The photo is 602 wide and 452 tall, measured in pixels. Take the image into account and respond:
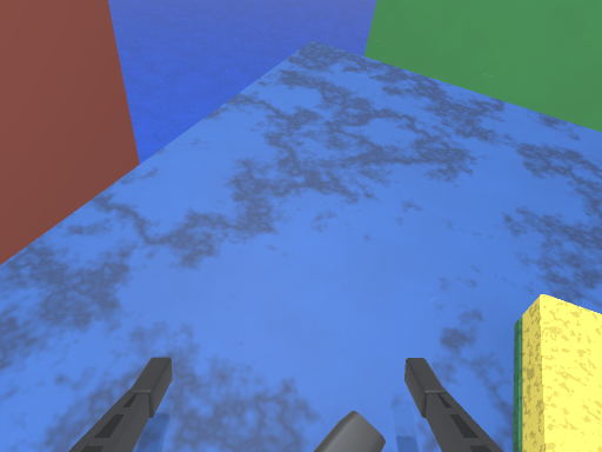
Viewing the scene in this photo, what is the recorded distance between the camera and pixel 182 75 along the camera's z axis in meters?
1.653

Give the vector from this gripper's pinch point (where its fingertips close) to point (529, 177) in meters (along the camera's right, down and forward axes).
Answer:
(0.155, -0.081, 0.132)

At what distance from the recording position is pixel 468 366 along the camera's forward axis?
0.567ft

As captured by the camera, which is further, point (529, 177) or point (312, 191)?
point (529, 177)

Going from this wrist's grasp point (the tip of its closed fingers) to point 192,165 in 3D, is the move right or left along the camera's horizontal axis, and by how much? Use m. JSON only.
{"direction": "left", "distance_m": 0.059}

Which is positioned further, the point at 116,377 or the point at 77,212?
the point at 77,212

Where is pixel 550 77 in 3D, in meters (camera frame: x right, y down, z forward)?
(0.321, -0.191, 0.536)

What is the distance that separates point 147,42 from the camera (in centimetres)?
182.0

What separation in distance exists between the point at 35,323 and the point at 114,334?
3.1cm

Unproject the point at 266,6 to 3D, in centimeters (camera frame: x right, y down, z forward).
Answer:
(-19.2, -121.4, 230.8)

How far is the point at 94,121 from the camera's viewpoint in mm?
541

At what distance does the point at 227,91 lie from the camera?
161.1cm

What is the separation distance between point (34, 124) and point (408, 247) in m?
0.449

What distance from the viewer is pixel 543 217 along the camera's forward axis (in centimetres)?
24.8

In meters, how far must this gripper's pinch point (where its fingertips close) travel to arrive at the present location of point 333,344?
0.034

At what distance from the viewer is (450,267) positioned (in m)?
0.210

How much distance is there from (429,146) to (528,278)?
0.114 m

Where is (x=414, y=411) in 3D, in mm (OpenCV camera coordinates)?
(43, 70, 157)

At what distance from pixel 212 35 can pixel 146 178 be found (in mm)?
1953

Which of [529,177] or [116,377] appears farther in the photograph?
[529,177]

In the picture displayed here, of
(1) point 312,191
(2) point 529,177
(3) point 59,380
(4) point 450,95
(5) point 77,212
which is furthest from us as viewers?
(4) point 450,95

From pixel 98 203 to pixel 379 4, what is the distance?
0.511m

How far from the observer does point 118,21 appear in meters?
1.937

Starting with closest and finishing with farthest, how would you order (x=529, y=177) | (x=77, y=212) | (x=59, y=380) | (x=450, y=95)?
1. (x=59, y=380)
2. (x=77, y=212)
3. (x=529, y=177)
4. (x=450, y=95)

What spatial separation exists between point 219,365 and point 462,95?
29.8 cm

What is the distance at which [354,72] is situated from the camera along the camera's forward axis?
354 mm
